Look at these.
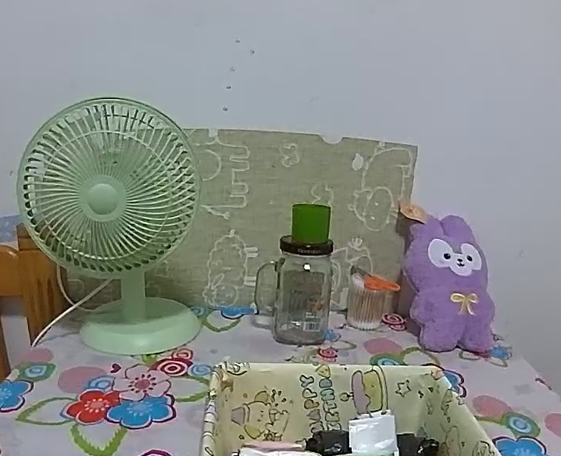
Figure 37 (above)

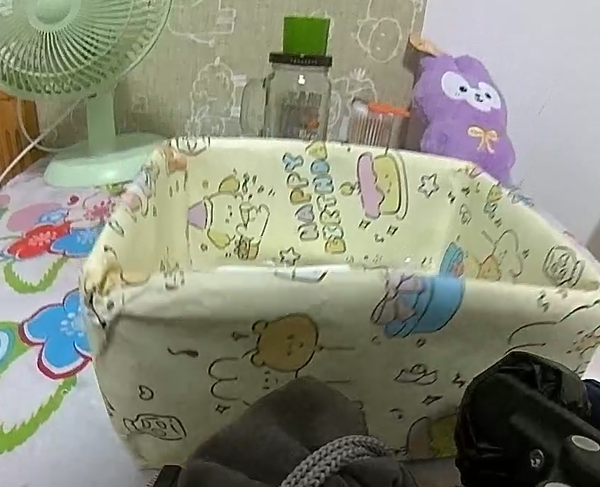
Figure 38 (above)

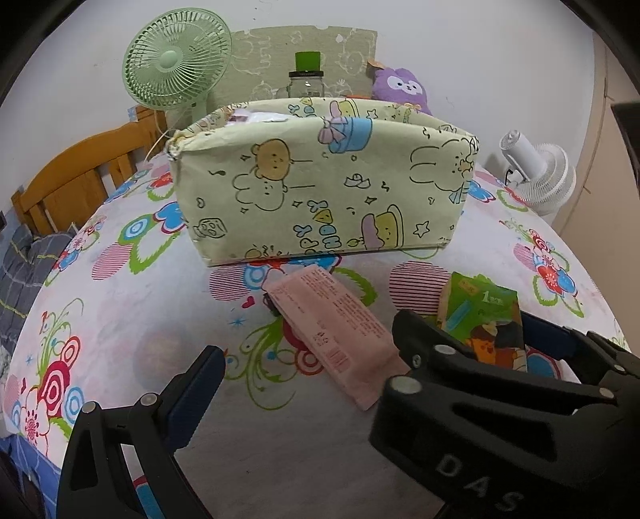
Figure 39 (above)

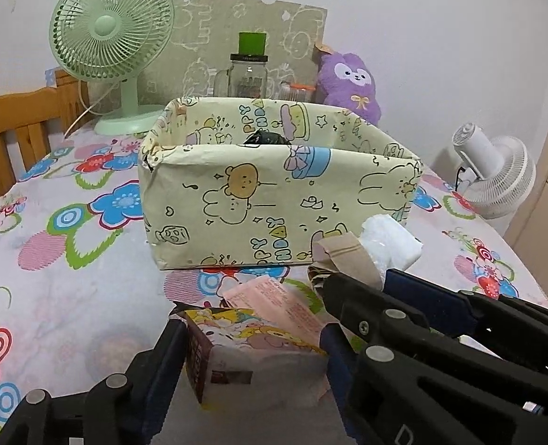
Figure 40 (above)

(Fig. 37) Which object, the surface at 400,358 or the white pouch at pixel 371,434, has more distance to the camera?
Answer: The surface at 400,358.
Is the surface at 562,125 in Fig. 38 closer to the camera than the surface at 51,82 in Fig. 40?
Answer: Nope.
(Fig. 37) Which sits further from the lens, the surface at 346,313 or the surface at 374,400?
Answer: The surface at 346,313.
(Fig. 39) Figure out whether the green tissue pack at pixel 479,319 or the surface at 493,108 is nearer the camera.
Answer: The green tissue pack at pixel 479,319.
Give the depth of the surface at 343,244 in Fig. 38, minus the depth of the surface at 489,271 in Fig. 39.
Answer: 0.105 m.
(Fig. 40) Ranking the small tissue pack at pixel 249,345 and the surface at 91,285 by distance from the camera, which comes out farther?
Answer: The surface at 91,285.
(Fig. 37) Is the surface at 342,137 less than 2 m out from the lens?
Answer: Yep.
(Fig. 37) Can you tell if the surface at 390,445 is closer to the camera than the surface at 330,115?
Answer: Yep.
